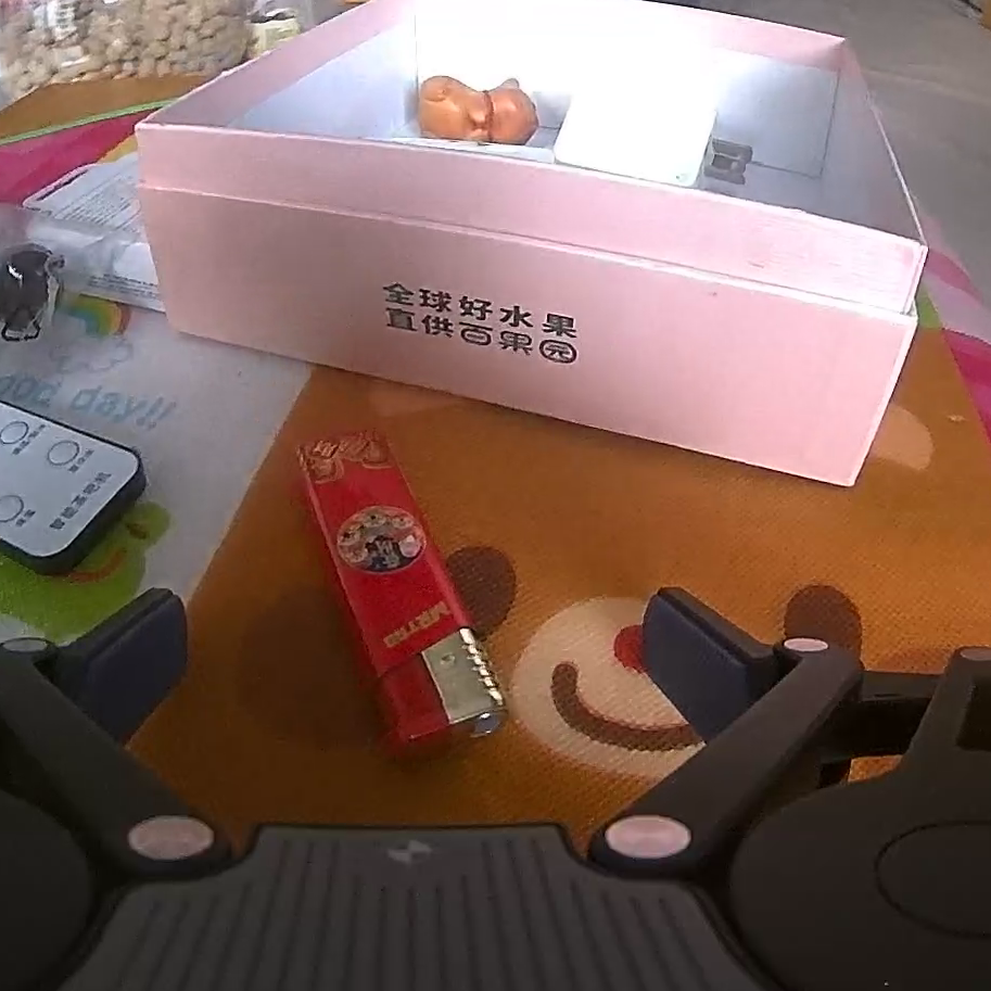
Question: i need the depth for the pink box
1) 172 millimetres
2) 40 millimetres
3) 19 millimetres
4) 83 millimetres
Answer: 1

Question: Would the red lighter go between two walls 10 millimetres apart?
1) Yes
2) No
Answer: 2

Question: How far apart, point to point, are the red lighter at (419,649) and the pink box at (733,306)?
1) 216 millimetres
2) 102 millimetres
Answer: 2

Question: Which is more close to camera, the red lighter or the white remote control?
1) the red lighter
2) the white remote control
Answer: 1

